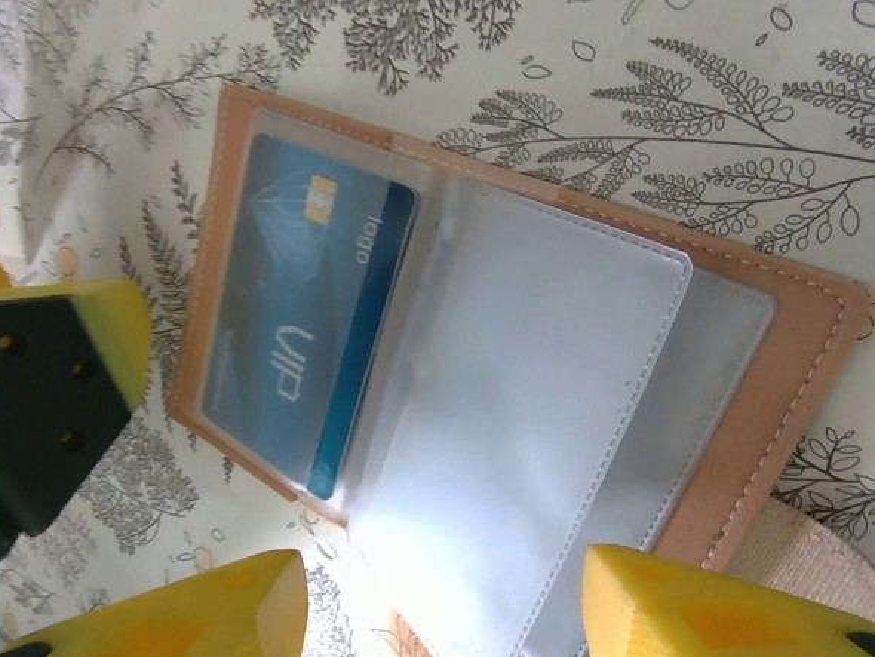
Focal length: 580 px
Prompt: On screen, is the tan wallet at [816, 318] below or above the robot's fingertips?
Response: above

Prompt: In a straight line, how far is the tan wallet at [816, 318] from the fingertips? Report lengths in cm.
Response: 8.0 cm

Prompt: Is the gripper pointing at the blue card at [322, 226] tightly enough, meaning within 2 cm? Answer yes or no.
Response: no

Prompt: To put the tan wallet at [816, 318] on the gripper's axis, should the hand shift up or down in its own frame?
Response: up

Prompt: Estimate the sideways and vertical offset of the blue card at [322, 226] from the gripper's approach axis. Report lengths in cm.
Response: left 3.1 cm; up 3.8 cm

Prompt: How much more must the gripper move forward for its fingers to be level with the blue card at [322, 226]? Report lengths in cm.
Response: 8.3 cm

